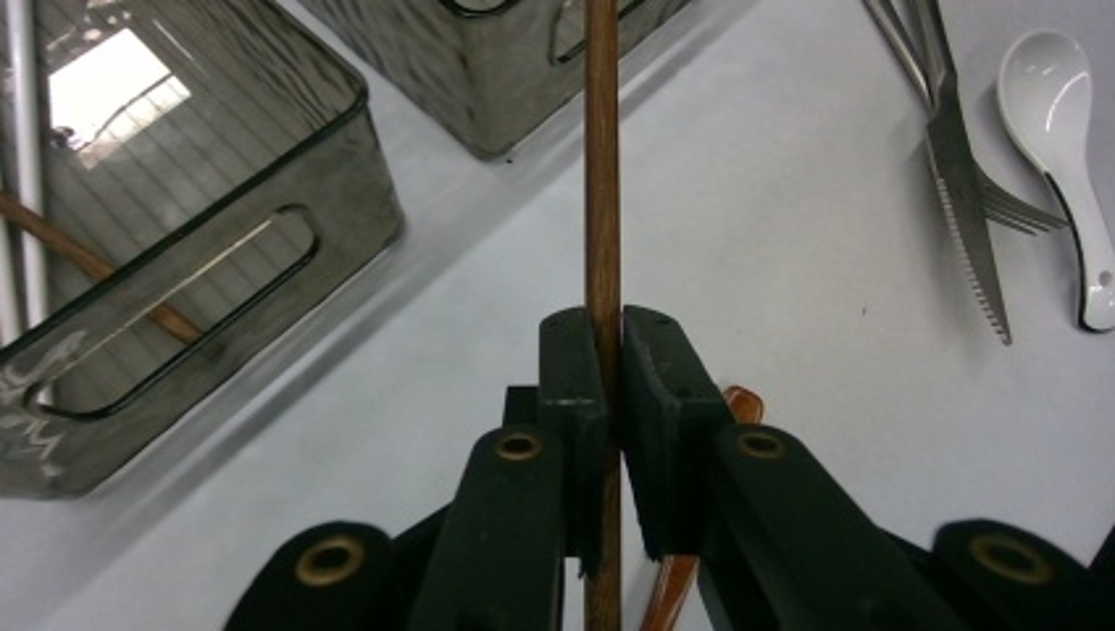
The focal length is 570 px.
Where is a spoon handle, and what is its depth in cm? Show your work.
Pixel: (1074, 190)
Edge pixels: (1070, 168), (1106, 330)
Size in pixels = √((1106 − 1070)² + (330 − 168)²) = 166 px
True size ≈ 6.9 cm
Depth = focal length × true size ÷ size in pixels = 570 × 6.9 ÷ 166 = 23.7 cm
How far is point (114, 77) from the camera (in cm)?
24.0
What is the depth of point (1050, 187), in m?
0.248
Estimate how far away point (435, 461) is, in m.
0.200
